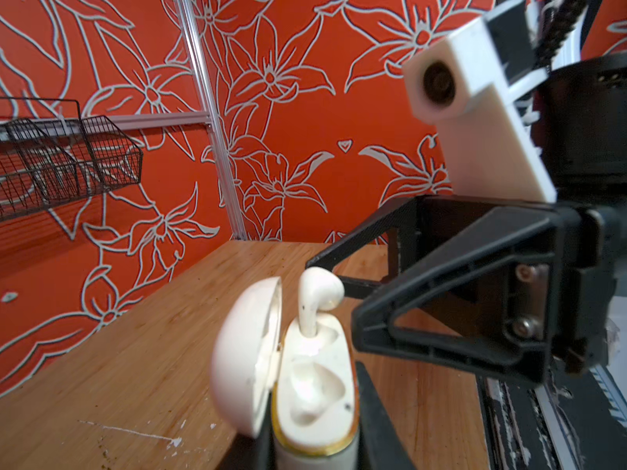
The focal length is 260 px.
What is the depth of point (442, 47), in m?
0.115
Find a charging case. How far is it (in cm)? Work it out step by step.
Position in the image: (308, 373)
Edges: (210, 372), (355, 372)
Span in pixels = 355 - 210 = 145 px
Real span ~ 3.7 cm
Depth = focal length * real span / span in pixels = 260 * 3.7 / 145 = 6.6 cm
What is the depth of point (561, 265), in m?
0.102
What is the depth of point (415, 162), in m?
0.696
